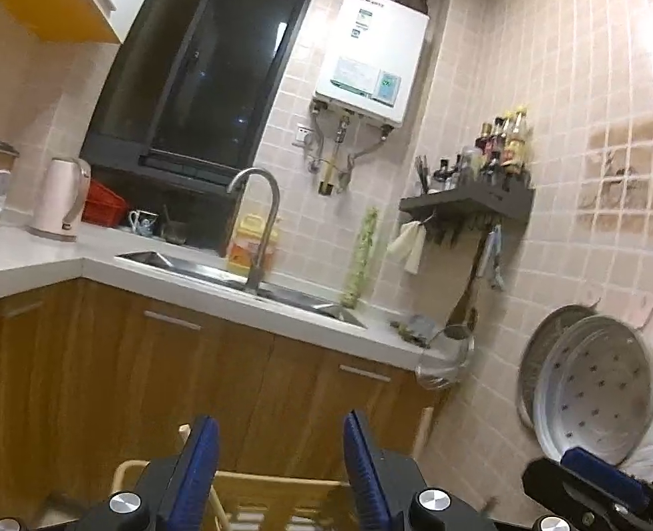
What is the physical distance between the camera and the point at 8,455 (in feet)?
2.021

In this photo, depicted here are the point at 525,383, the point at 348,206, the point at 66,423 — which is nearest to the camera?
the point at 525,383

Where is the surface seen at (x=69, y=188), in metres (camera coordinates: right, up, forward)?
(-0.723, 0.248, 0.998)

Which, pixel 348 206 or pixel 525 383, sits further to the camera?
pixel 348 206

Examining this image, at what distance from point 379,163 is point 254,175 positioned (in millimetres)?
486

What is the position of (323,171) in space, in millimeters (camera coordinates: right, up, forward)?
(-7, 358, 1544)

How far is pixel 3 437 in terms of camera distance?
59.7 cm

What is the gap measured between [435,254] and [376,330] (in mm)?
408

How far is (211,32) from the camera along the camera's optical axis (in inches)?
59.12

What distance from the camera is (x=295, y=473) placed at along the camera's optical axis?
1.023m

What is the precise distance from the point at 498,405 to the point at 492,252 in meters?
0.369

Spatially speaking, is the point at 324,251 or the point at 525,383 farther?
the point at 324,251

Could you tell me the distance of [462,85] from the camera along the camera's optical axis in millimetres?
1460

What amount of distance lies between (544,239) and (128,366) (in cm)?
106.7

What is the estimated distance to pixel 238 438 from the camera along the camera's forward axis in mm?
985

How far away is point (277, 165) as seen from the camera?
5.023 feet

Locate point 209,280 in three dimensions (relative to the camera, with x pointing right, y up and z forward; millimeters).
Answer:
(-353, -41, 1209)

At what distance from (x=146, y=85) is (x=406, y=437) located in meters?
1.625

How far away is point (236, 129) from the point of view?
1542 mm

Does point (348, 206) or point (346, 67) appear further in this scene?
point (348, 206)

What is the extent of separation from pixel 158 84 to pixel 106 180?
456 millimetres

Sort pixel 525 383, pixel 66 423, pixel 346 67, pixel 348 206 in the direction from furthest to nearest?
pixel 348 206 → pixel 346 67 → pixel 66 423 → pixel 525 383

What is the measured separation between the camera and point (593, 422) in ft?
1.888
